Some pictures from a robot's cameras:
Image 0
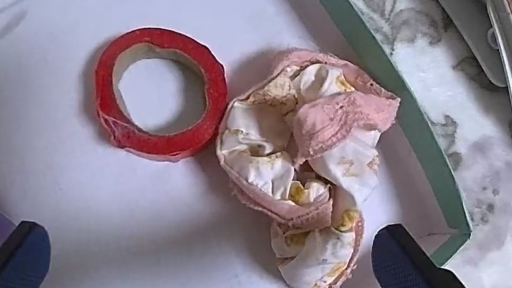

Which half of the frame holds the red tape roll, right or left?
Left

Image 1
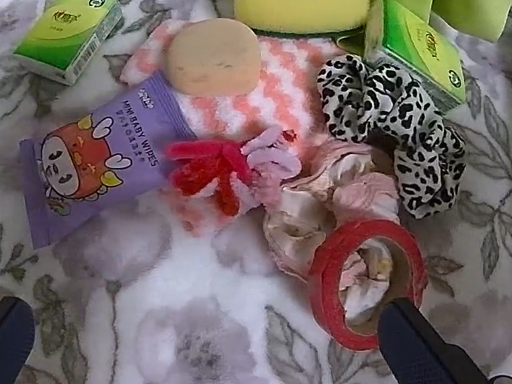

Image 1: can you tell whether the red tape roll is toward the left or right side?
Right

